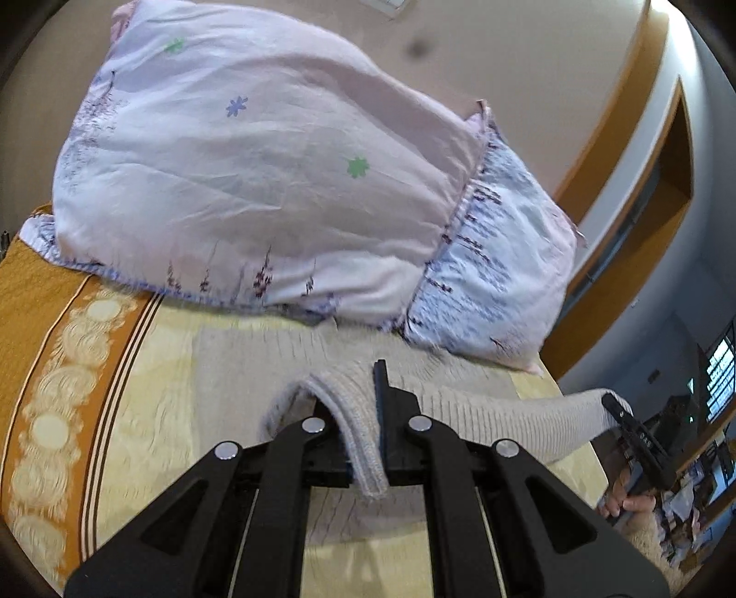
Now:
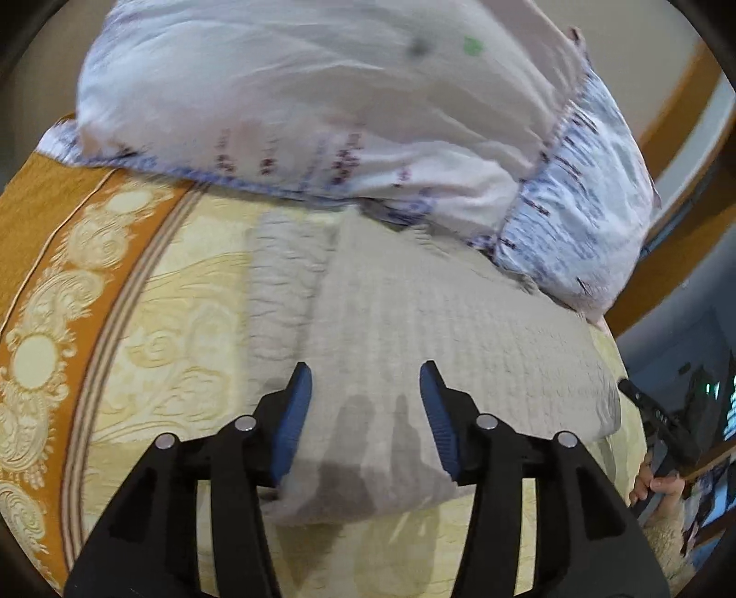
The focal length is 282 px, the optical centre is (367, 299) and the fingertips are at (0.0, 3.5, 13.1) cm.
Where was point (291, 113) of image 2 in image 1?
[216, 248]
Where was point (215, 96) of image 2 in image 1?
[161, 235]
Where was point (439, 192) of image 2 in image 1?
[341, 294]
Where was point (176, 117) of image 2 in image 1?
[134, 248]
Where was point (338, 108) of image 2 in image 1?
[251, 241]
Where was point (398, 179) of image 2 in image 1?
[305, 289]
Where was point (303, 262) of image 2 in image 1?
[232, 364]
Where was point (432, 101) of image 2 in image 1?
[326, 224]
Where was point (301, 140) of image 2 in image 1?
[226, 267]
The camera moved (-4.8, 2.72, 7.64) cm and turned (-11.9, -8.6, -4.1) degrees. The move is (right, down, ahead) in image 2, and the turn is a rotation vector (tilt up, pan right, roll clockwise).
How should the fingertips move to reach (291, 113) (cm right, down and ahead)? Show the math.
Match in image 1: (216, 248)
Lens distortion: too large to triangulate
Estimated depth ≈ 16.9 cm
Right of the camera ≈ -5.6 cm
Down from the camera ≈ -13.7 cm
From the fingertips = (right, down, depth) - fingertips = (-5.6, -13.7, 16.9) - (0.0, 3.5, 13.1) = (-5.6, -17.2, 3.8) cm
Between the fingers? no
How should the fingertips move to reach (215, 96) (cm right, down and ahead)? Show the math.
Match in image 1: (161, 235)
Lens distortion: too large to triangulate
Estimated depth ≈ 14.1 cm
Right of the camera ≈ -10.8 cm
Down from the camera ≈ -14.5 cm
From the fingertips = (right, down, depth) - fingertips = (-10.8, -14.5, 14.1) - (0.0, 3.5, 13.1) = (-10.8, -18.0, 1.0) cm
Between the fingers? no
